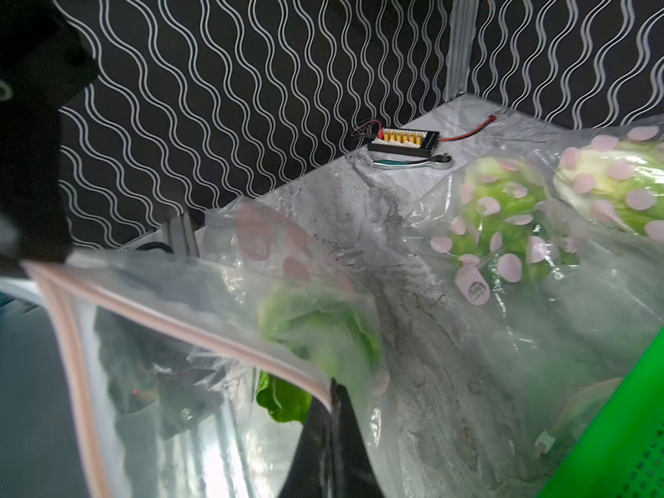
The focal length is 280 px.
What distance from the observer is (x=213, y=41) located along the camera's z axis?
0.46 m

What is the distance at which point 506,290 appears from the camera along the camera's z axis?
290 mm

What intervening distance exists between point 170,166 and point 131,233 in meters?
0.16

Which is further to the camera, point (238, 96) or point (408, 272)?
point (238, 96)

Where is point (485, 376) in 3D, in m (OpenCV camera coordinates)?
(0.169, 0.130, 0.310)

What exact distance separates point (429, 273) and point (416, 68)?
0.52 metres

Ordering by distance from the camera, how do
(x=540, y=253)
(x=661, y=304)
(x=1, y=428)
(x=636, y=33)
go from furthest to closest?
(x=636, y=33)
(x=1, y=428)
(x=661, y=304)
(x=540, y=253)

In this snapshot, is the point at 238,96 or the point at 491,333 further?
the point at 238,96

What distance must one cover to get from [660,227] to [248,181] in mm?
657

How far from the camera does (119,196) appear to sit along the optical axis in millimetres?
524

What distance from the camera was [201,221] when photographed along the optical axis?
63.0 centimetres

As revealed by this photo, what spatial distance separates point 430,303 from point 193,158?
1.619ft

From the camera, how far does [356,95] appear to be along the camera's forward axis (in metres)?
0.64

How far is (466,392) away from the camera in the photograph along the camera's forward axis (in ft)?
1.00

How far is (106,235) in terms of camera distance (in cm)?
55.2

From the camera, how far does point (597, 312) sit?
12.87 inches

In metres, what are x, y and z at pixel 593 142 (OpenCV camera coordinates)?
(0.350, -0.133, 0.372)

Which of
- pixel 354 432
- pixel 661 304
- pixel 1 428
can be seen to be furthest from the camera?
pixel 1 428

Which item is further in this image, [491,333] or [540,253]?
[491,333]

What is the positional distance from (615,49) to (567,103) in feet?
0.32

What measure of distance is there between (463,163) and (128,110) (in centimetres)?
59.3

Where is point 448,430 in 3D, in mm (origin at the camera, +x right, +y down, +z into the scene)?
(117, 171, 287)

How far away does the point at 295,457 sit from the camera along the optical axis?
0.07 m
